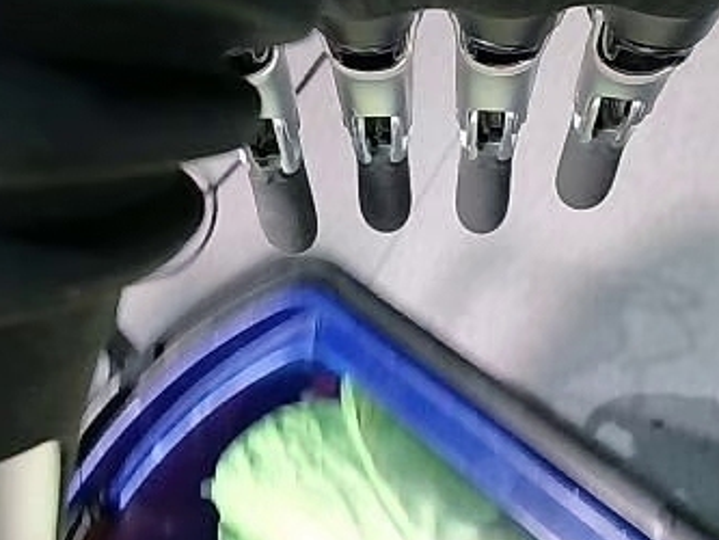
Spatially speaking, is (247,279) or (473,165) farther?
(247,279)

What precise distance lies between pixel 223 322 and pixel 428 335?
0.326 ft

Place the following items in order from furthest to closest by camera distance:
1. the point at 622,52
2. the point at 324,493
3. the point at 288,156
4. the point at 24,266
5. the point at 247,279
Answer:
the point at 247,279, the point at 324,493, the point at 288,156, the point at 622,52, the point at 24,266

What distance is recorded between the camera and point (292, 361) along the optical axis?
0.983 ft

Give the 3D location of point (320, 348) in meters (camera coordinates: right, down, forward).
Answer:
(-0.016, 0.033, 0.288)

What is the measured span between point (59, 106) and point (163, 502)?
316 millimetres

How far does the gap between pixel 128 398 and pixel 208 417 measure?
37 millimetres

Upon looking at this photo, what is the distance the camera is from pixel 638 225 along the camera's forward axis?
59.0cm

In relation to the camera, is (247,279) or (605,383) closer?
(247,279)

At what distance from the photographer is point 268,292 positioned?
0.969 ft

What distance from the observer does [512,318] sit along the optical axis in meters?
0.617

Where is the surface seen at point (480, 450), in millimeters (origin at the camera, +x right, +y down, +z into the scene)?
(41, 62, 226)

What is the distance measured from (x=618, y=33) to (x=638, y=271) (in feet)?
1.654

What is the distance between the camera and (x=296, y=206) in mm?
179

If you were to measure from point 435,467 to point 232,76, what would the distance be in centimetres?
19.3

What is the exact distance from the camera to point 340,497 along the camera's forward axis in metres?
0.235

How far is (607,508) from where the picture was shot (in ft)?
0.646

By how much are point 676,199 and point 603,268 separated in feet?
0.271

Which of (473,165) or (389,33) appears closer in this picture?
(389,33)

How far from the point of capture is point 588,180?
174 millimetres

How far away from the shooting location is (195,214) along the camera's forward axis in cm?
7.0

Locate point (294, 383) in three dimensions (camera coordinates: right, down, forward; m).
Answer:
(-0.029, 0.051, 0.304)

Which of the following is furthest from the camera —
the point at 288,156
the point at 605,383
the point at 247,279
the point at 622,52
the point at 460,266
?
the point at 460,266
